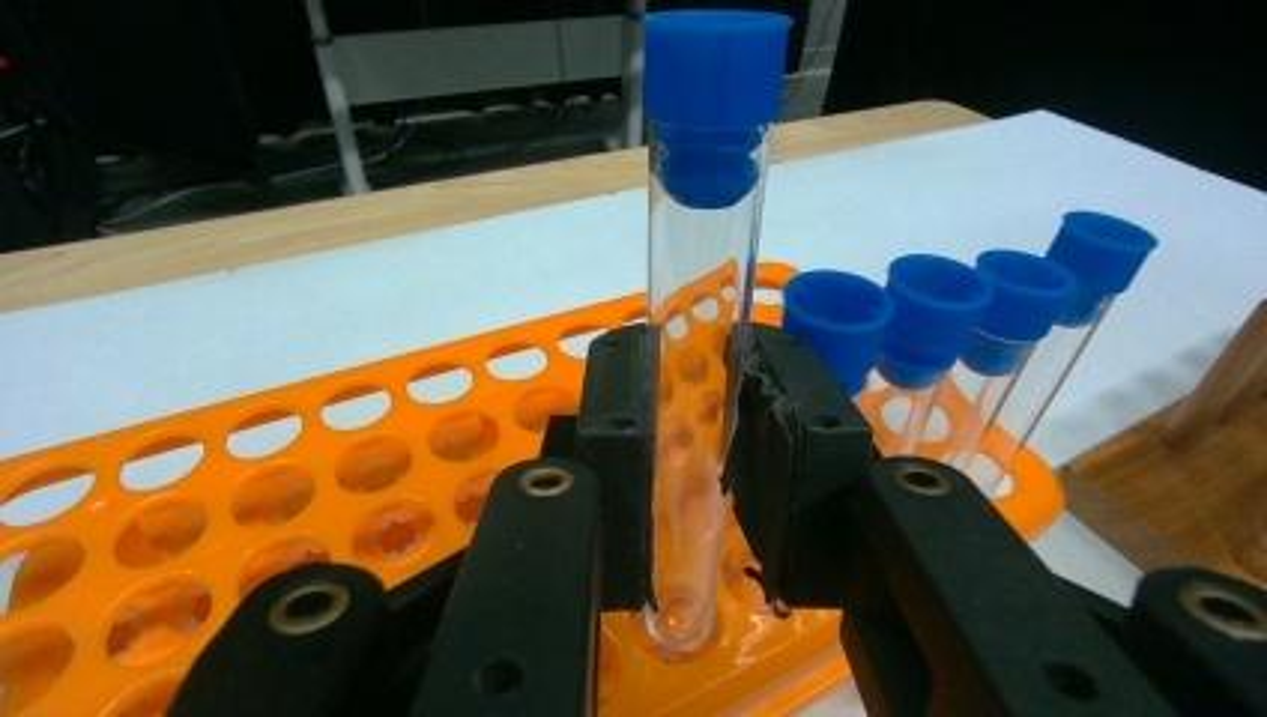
Someone wants to drag the blue-capped test tube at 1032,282 to the blue cap at 838,309. Do they drag it right or left in the picture?
Answer: left
Is the blue cap at 838,309 too wide for a 33 millimeters grip? Return a boolean.
Answer: false
